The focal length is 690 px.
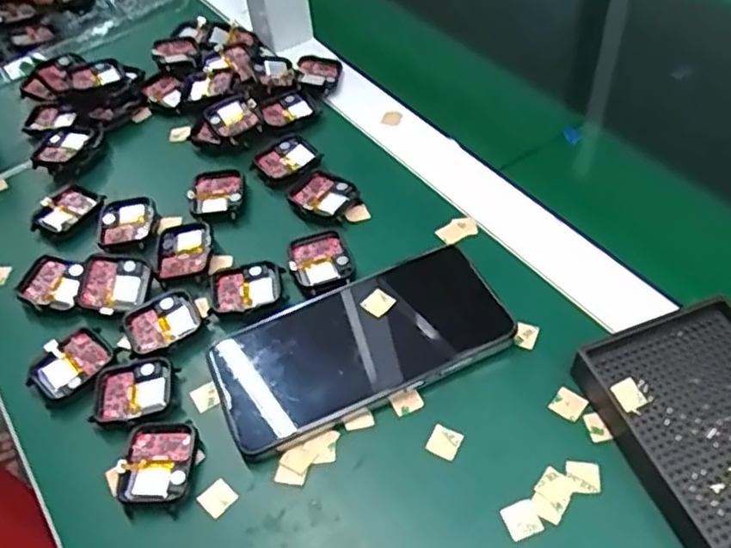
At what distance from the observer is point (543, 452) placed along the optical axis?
13.58 inches

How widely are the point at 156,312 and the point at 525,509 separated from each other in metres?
0.240

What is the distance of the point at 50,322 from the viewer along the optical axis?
1.407 feet

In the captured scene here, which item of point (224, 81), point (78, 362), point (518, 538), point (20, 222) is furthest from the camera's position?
point (224, 81)

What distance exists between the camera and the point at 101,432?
0.376 meters

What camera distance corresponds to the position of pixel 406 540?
0.323 meters

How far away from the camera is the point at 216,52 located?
575 millimetres

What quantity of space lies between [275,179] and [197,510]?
0.772ft

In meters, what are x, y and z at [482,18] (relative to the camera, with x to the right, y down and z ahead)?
(0.307, -0.673, 1.806)

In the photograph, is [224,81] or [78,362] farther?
[224,81]

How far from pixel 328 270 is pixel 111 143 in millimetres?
229

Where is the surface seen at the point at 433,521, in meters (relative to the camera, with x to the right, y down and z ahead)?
(0.032, 0.119, 0.328)

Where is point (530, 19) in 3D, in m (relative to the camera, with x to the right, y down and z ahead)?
(0.448, -0.694, 1.867)

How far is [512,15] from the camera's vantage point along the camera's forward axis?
1.842 meters

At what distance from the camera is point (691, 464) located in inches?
12.57

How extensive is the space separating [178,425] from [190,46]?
355 mm

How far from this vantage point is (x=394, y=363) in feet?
1.225

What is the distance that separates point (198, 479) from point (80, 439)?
0.078 meters

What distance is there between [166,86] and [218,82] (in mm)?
49

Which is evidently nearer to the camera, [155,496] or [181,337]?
[155,496]

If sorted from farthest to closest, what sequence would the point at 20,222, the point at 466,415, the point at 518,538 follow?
the point at 20,222, the point at 466,415, the point at 518,538

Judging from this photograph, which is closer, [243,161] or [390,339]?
[390,339]

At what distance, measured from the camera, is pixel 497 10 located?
1810 mm
